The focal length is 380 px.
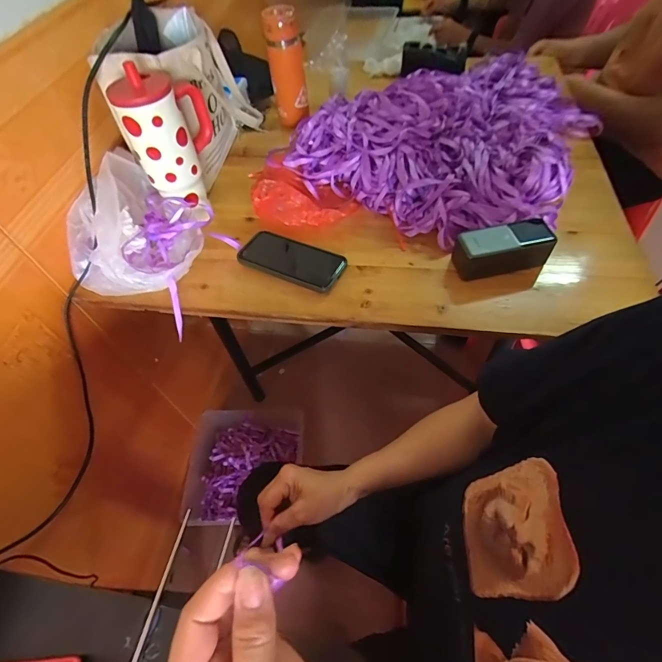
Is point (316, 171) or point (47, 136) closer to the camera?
point (47, 136)

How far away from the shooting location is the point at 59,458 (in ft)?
2.098

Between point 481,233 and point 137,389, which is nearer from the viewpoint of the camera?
point 481,233

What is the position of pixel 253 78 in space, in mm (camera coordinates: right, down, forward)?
(-202, -662, 1004)

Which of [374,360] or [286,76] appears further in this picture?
[374,360]

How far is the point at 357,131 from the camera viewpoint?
659mm

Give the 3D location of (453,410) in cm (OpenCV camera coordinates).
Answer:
(15.1, 9.8, 47.1)

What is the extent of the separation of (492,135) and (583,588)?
2.267 feet

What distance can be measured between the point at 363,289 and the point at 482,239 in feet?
0.588

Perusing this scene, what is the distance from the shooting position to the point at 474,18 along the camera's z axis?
67.12 inches

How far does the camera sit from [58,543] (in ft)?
2.117

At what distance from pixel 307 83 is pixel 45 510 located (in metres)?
0.984

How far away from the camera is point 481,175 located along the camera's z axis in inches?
24.34

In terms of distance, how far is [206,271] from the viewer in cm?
61.7

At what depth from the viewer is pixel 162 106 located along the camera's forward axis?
0.520 meters

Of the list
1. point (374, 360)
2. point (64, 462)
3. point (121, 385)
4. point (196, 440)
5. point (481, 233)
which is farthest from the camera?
point (374, 360)

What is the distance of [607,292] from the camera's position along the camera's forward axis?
53.7 cm

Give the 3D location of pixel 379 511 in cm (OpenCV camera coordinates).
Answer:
(7.3, 27.1, 57.7)

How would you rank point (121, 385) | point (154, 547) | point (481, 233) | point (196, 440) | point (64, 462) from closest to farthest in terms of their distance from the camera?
1. point (481, 233)
2. point (64, 462)
3. point (121, 385)
4. point (154, 547)
5. point (196, 440)

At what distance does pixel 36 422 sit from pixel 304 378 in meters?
0.802

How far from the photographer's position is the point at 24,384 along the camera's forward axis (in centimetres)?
55.6

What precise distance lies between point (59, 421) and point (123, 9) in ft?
2.304

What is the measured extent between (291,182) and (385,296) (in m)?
0.301
